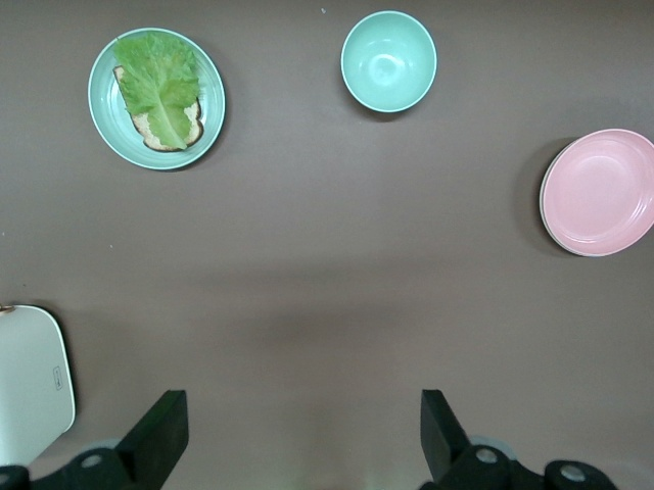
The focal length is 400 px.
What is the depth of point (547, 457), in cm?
72.1
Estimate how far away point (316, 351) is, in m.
0.677
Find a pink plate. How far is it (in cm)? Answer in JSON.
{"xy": [598, 191], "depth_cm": 63.1}
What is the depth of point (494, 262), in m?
0.656
